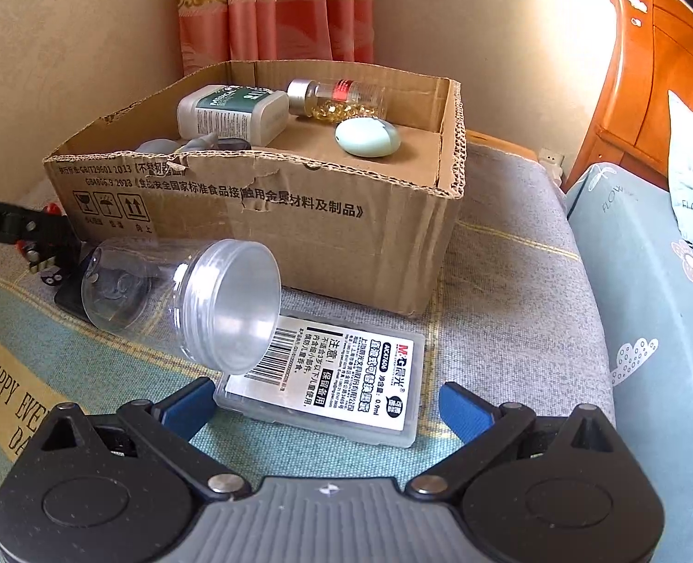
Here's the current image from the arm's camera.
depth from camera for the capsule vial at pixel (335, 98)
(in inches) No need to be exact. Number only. 11
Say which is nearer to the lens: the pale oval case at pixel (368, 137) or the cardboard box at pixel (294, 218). cardboard box
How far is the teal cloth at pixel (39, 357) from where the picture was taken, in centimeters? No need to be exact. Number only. 14
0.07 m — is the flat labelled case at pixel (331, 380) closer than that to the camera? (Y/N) N
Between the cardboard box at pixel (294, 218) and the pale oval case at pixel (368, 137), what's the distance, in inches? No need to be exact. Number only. 6
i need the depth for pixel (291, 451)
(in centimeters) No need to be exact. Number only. 13
